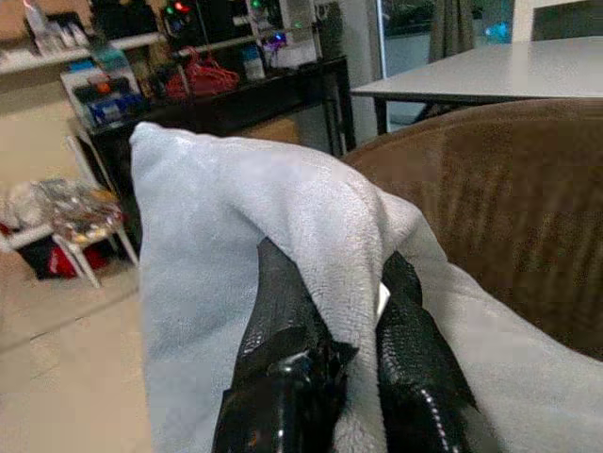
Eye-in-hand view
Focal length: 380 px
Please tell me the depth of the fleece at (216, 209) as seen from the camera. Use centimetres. Somewhere near 11.3 cm.
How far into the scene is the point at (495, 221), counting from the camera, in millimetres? Around 657 mm.
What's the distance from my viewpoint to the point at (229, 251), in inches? Somewhere near 4.4 in.
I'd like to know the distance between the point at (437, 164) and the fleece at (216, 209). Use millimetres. Just about 682 mm.
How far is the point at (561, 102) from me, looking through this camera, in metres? It's 0.650 m away.
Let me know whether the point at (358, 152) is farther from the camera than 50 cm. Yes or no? yes
